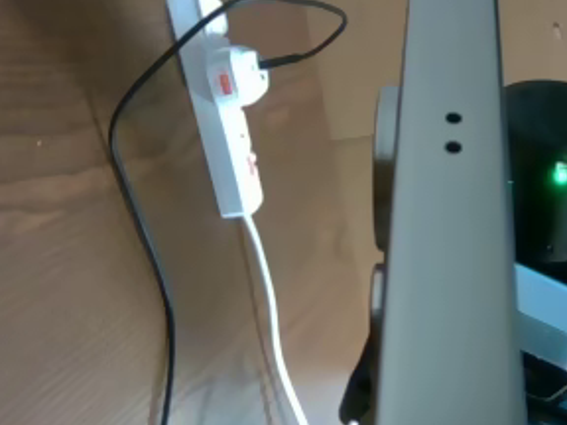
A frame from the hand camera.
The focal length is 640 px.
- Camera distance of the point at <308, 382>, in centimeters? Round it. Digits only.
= 77
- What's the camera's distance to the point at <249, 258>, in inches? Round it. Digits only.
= 26
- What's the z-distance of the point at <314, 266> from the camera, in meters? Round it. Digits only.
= 0.85
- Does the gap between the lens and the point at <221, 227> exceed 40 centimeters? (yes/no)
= yes
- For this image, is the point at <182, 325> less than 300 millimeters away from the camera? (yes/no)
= no
